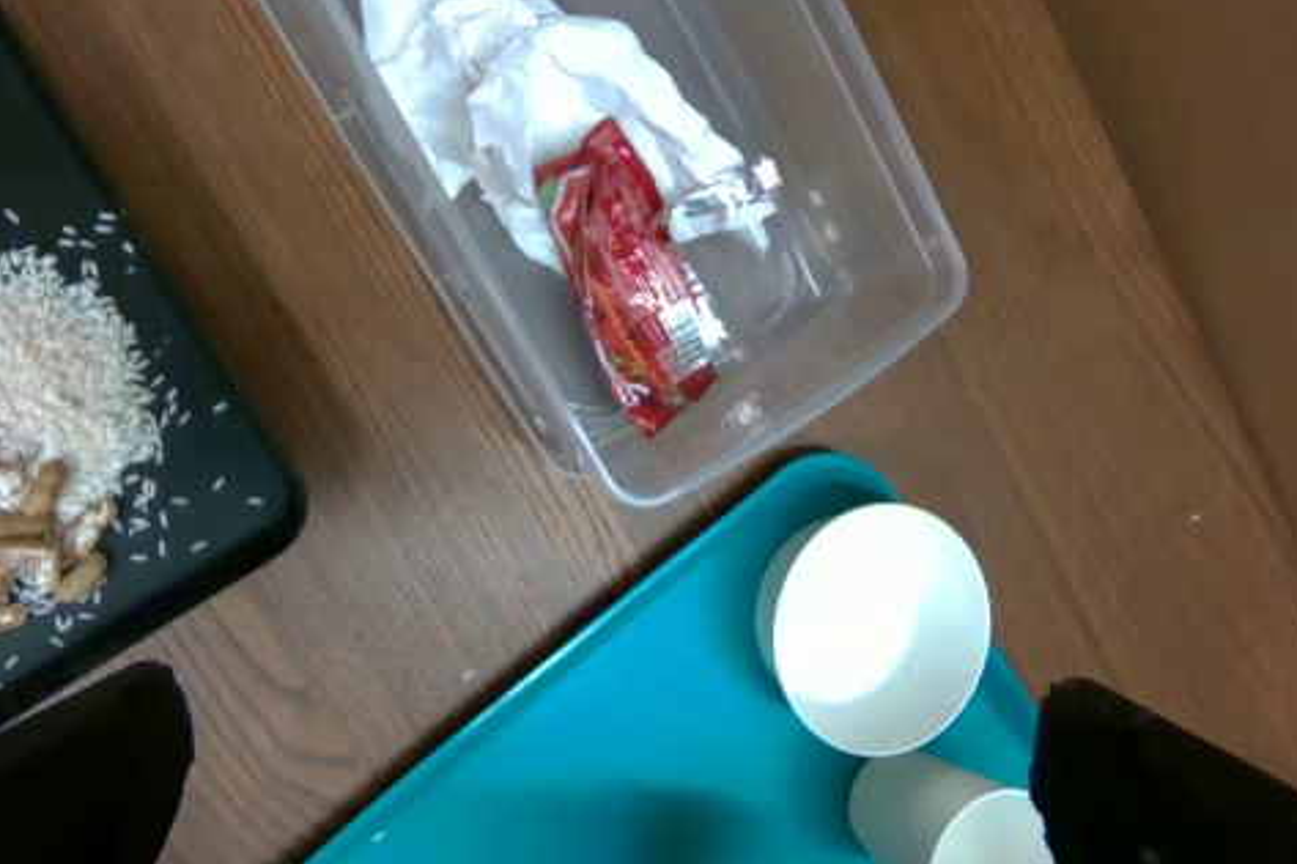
(1) Can you tell how far the teal serving tray is from the camera? I need it in m. Return JSON.
Solution: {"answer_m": 0.439}
(2) Measure longest side of the red wrapper. I need it in m. Return JSON.
Solution: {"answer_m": 0.127}
(3) Estimate how far the red wrapper seen at x=656, y=330 lies from the teal serving tray seen at x=640, y=777 in the physical scene. I need it in m. Return JSON.
Solution: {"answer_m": 0.221}
(4) Please tell me the depth of the red wrapper as seen from the camera. I need it in m. Return JSON.
Solution: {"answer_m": 0.412}
(5) Does a 0.1m opening suffice to grasp the red wrapper across its width? Return JSON.
Solution: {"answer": true}
